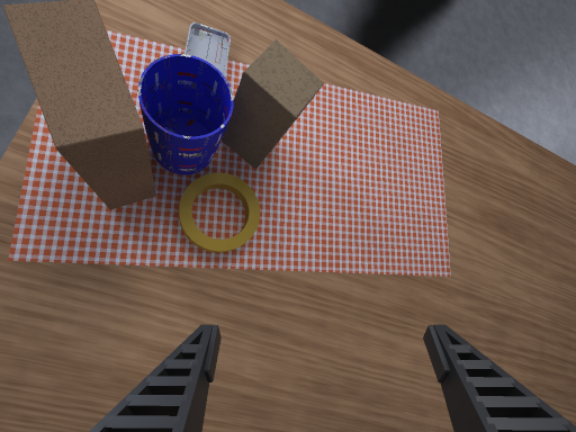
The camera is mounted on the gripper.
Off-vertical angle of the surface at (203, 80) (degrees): 1
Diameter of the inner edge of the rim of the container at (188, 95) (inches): 3.5
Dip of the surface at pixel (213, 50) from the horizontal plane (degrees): 0
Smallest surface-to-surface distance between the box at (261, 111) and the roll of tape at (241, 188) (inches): 1.4
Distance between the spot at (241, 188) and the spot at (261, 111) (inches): 4.9
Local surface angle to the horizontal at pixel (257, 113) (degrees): 90
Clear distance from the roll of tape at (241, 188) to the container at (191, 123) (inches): 0.4
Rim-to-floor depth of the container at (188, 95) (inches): 5.1
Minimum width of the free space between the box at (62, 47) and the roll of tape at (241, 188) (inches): 1.3
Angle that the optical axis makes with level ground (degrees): 68
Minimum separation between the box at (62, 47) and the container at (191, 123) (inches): 0.4
